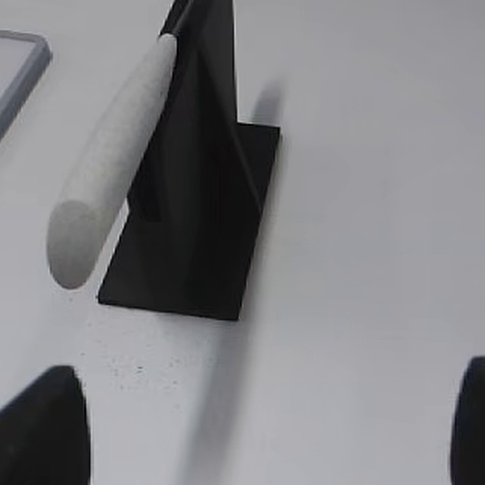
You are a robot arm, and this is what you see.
[request] Should the end effector go left or right so it's aligned with the knife stand near column 195, row 219?
A. left B. right
[reply] A
[request] In gripper-forward terms, how far away is the knife stand near column 195, row 219 from the tips?
A. 27.8 cm B. 42.9 cm C. 18.1 cm D. 66.0 cm
[reply] A
